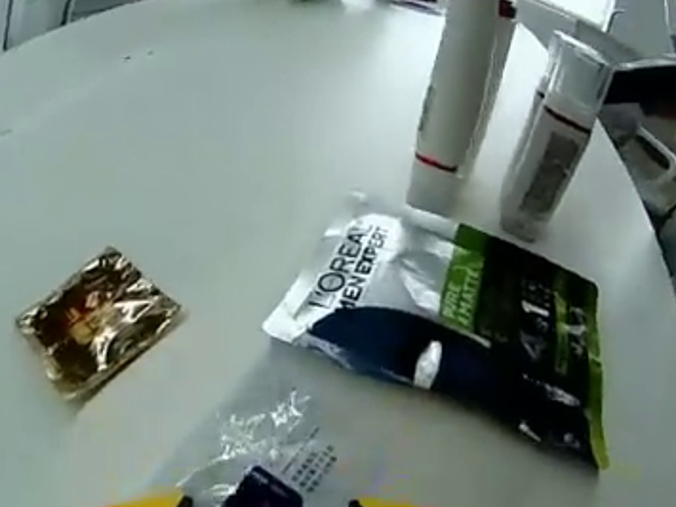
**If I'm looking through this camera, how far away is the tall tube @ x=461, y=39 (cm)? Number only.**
16

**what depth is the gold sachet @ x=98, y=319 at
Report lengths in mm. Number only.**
153

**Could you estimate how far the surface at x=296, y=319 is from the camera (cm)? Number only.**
16

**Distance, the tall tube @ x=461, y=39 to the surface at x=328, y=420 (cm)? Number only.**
18

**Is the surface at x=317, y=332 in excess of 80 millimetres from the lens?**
Yes.

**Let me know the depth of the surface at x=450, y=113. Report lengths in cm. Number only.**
19

